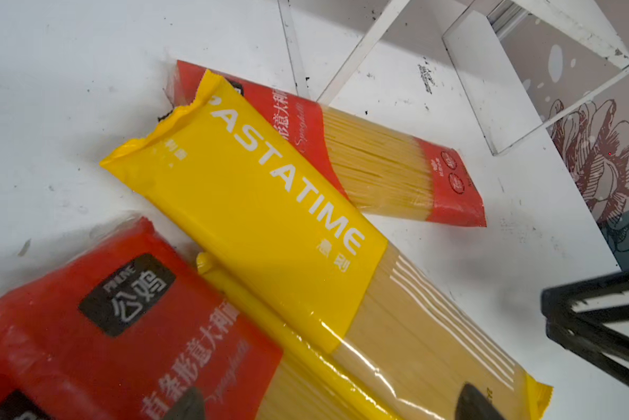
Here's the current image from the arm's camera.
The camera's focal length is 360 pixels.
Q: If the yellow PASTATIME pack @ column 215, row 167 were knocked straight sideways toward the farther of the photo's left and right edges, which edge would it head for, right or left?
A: right
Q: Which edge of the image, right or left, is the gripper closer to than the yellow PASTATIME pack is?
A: right
